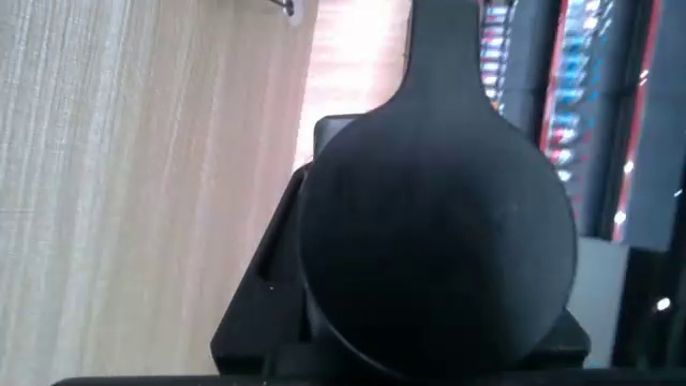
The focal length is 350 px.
Estimate the distance between the camera and the spot at 330,85. I need it in millimeters.
Answer:
About 553 millimeters.
What is the distance between the camera and the spot at 360,75? I need it in millimeters.
Answer:
It's 539 millimeters away.
Which is closest to the camera between the spot at 134,310 and the spot at 298,140?
Answer:
The spot at 134,310 is closer to the camera.
distance the spot at 217,18 and the spot at 330,85
I need it in millimeters.
Answer:
Somewhere around 212 millimeters.
Depth check: is the spot at 217,18 in front of the spot at 332,93 from the camera's point of view? Write 1 for yes and 0 for no.
Answer:
1
Let me know the depth of the spot at 310,103. I need it in millimeters.
Answer:
560 millimeters.
